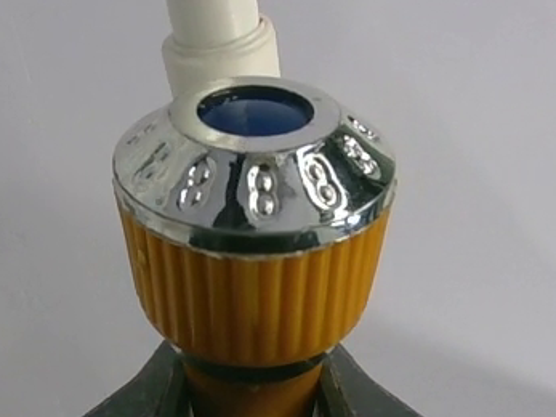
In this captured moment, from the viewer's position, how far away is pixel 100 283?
0.578 meters

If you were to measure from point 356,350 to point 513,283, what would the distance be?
174 mm

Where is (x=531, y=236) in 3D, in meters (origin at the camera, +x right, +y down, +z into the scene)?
(0.251, 0.029, 0.627)

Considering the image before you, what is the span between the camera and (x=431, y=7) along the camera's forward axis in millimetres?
549

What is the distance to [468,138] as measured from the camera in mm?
587

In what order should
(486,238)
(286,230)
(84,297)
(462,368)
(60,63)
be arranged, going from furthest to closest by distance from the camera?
(462,368), (486,238), (84,297), (60,63), (286,230)

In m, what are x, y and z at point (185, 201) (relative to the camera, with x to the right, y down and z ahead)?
(-0.013, -0.001, 0.089)

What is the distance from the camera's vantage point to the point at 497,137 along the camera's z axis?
0.591 metres

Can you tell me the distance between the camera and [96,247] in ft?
1.863

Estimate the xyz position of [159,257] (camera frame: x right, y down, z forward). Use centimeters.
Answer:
(-1.8, 0.7, 9.3)

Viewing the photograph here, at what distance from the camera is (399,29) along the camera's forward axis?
55.0cm

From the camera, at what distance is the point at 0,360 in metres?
0.585

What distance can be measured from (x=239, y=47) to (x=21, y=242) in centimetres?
45.0

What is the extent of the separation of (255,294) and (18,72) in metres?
0.490

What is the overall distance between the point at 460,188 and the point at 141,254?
541 mm

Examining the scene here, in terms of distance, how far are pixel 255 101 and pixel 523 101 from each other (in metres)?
0.531

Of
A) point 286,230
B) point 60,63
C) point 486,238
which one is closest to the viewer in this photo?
point 286,230

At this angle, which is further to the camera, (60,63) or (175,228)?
(60,63)

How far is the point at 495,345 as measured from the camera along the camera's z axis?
0.660 metres

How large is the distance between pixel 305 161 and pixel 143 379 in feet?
0.152

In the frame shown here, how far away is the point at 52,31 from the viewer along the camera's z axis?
51.2cm

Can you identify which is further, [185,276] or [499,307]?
[499,307]

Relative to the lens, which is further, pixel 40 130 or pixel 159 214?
pixel 40 130
